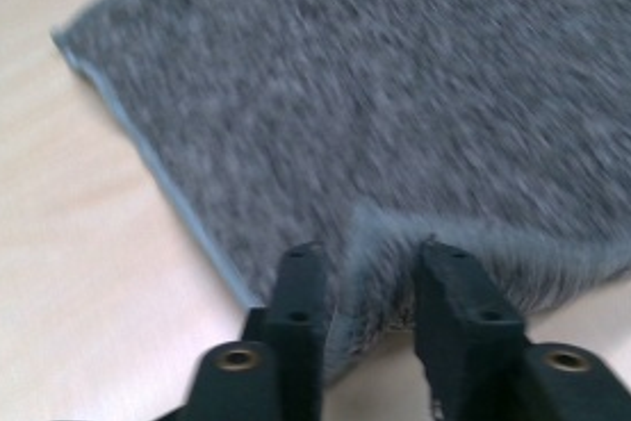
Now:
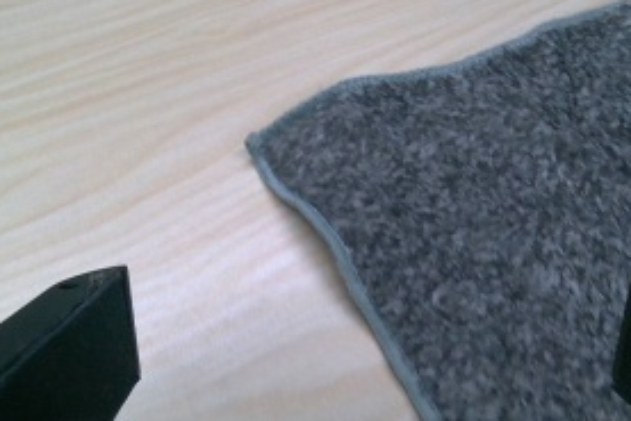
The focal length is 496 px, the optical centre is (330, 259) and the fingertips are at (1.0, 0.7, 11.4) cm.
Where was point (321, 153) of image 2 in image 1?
[108, 34]
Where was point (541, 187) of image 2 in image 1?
[287, 35]
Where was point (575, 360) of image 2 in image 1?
[285, 127]
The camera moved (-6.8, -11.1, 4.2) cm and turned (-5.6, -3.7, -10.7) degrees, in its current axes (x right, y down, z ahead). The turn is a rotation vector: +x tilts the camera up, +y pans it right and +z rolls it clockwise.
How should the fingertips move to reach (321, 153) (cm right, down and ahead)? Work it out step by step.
Same point in image 1: (108, 34)
Lens distortion: small
Corrected for the turn = (108, 34) rotated by (5.6, 3.7, 10.7) degrees = (185, -57)
Disparity in y = -57 - 153 = -210 px
Pixels from centre = -57 - 259 = -316 px
Depth = (focal length × move down - pixels from centre × move ahead) / disparity = (496 × (-11.1) - (-316) × 4.2) / (-210) = (-5505.6 - (-1327.2)) / (-210) = -4178.4 / (-210) = 19.9 cm
Right of the camera = (x - centre x) × depth / focal length = (321 - 330) × 19.9 / 496 = -0.4 cm
Down from the camera = (y - centre y) × depth / focal length = (153 - 259) × 19.9 / 496 = -4.3 cm
Offset = (right, down, depth) - fingertips = (-0.4, -4.3, 19.9) - (1.0, 0.7, 11.4) = (-1.4, -5.0, 8.5) cm
Between the fingers? no
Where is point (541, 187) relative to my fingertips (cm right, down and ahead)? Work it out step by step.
Same point in image 1: (287, 35)
Lens distortion: small
Corrected for the turn = (287, 35) rotated by (5.6, 3.7, 10.7) degrees = (367, -27)
Disparity in y = -27 - 187 = -214 px
Pixels from centre = -27 - 259 = -286 px
Depth = (focal length × move down - pixels from centre × move ahead) / disparity = (496 × (-11.1) - (-286) × 4.2) / (-214) = (-5505.6 - (-1201.2)) / (-214) = -4304.4 / (-214) = 20.1 cm
Right of the camera = (x - centre x) × depth / focal length = (541 - 330) × 20.1 / 496 = 8.6 cm
Down from the camera = (y - centre y) × depth / focal length = (187 - 259) × 20.1 / 496 = -2.9 cm
Offset = (right, down, depth) - fingertips = (8.6, -2.9, 20.1) - (1.0, 0.7, 11.4) = (7.6, -3.6, 8.7) cm
Between the fingers? no
